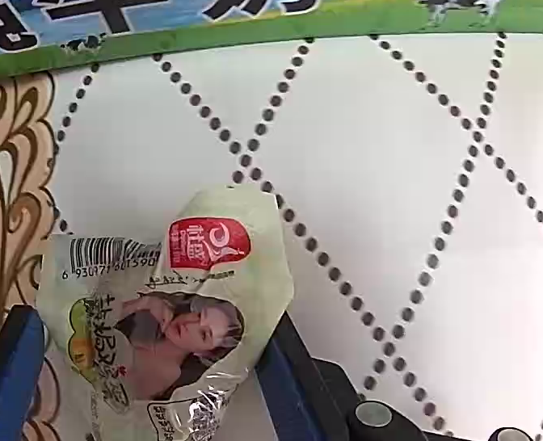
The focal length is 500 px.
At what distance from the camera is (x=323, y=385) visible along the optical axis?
90mm

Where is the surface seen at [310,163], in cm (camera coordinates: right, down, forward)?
(1.1, -1.5, 13.6)

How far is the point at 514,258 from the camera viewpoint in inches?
5.04

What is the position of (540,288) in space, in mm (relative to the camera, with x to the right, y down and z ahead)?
(78, 20, 126)

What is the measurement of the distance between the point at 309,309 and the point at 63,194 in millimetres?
78

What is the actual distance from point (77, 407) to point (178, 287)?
0.06 metres

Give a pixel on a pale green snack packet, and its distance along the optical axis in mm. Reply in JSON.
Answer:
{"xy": [174, 334], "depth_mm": 99}

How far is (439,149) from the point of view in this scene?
0.444ft

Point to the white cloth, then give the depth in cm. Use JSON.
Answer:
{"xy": [473, 206], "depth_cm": 13.1}

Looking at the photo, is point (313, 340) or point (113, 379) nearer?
point (113, 379)

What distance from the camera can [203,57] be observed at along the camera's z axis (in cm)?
14.4

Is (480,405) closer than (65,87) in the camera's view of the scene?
Yes

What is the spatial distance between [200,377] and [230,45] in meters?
0.10

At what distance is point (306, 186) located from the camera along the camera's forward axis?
0.13m

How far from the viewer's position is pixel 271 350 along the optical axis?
0.10m

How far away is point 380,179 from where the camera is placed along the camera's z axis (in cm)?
13.4

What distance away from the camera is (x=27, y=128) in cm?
14.3

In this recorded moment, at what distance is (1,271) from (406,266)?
0.387 feet

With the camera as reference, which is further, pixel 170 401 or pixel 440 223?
pixel 440 223
